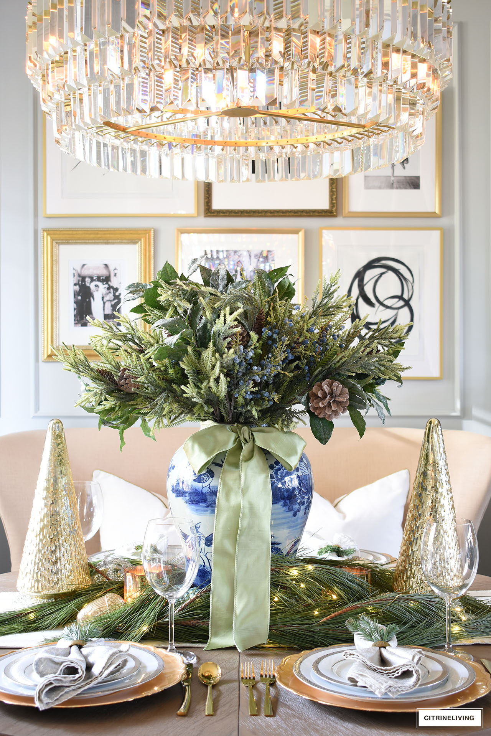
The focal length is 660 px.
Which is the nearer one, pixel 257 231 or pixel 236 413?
pixel 236 413

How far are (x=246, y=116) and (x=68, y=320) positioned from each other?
159 cm

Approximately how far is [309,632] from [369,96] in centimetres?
88

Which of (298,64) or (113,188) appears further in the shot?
(113,188)

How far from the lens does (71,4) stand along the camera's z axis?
3.38 feet

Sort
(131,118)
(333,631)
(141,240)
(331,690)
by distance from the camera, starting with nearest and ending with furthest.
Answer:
(331,690)
(333,631)
(131,118)
(141,240)

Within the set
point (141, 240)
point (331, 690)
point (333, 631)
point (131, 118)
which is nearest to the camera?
point (331, 690)

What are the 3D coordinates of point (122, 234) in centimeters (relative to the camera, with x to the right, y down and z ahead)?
(-49, -53, 263)

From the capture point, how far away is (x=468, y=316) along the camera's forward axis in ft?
8.70

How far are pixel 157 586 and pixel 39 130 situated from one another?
2.31 m

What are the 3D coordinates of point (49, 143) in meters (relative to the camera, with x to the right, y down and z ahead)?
(-0.79, -0.91, 2.66)

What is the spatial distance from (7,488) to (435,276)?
1.82 m

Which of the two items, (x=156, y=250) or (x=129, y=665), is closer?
(x=129, y=665)

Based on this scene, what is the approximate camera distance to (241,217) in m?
2.65

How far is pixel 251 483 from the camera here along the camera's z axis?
1017 millimetres

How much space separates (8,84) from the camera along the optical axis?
266 centimetres

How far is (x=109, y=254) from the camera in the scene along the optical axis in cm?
264

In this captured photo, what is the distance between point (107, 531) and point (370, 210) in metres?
1.59

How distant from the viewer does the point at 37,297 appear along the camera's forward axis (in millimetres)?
2654

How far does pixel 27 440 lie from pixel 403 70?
1861 millimetres

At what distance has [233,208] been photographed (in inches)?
104

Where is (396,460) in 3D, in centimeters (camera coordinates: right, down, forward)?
(56, 34, 244)

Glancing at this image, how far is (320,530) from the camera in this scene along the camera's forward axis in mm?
2211
